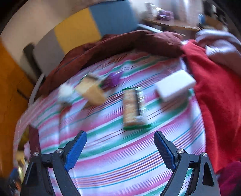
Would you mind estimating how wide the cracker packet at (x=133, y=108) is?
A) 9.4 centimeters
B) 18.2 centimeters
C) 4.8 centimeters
C
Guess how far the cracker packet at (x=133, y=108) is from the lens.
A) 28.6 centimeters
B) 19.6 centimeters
B
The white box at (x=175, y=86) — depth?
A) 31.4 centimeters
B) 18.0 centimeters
B
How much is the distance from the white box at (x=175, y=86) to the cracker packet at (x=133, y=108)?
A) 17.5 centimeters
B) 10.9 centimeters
B
